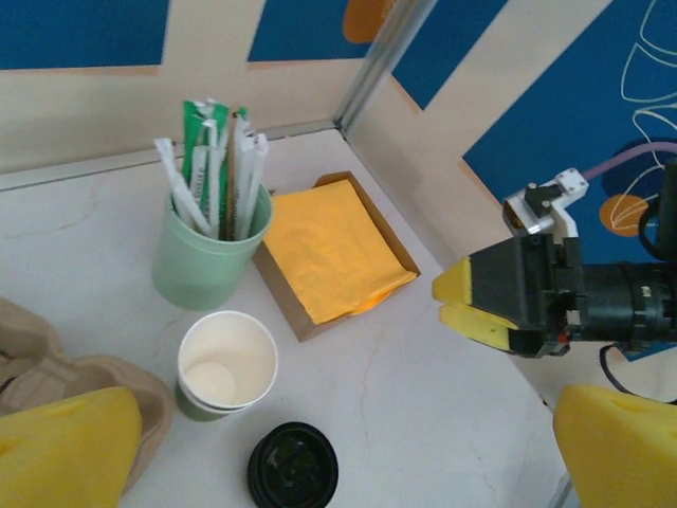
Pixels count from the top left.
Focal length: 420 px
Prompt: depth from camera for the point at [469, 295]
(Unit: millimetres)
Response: approximately 278 mm

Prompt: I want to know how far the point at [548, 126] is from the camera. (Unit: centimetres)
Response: approximately 61.1 cm

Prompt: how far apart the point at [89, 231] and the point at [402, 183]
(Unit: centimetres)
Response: approximately 55.5 cm

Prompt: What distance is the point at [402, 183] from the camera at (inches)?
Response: approximately 32.8 in

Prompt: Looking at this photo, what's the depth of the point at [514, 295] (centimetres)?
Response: approximately 26.6 cm

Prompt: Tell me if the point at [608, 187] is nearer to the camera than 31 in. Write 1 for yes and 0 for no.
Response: 1

